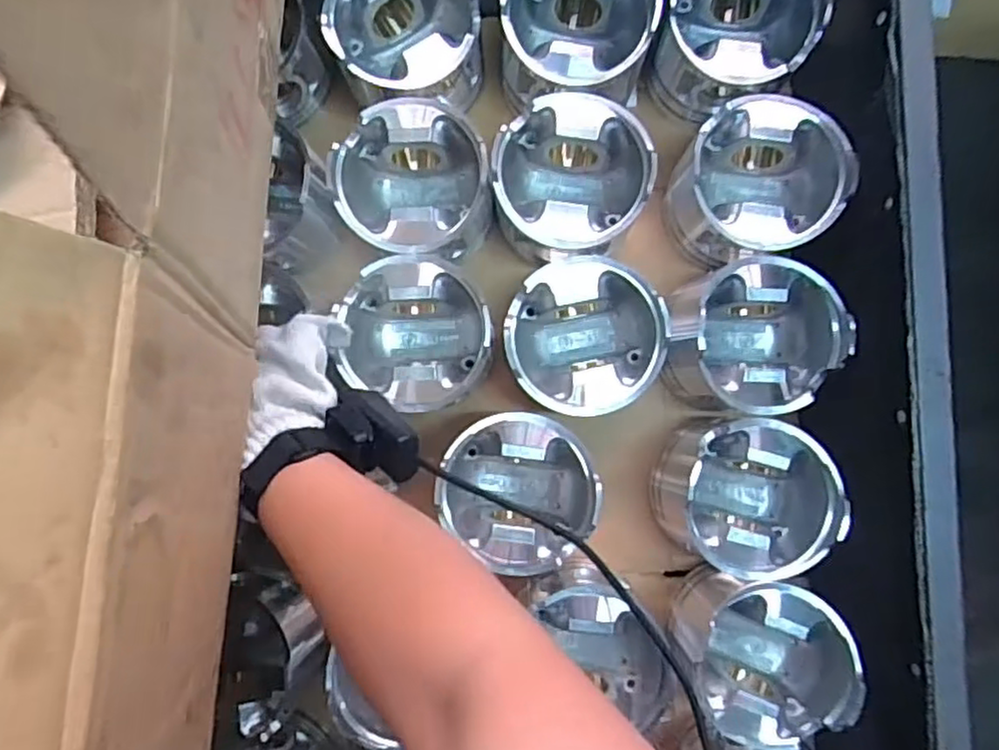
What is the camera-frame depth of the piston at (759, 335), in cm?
52.1
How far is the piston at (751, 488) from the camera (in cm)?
51.7
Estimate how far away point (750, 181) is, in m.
0.482
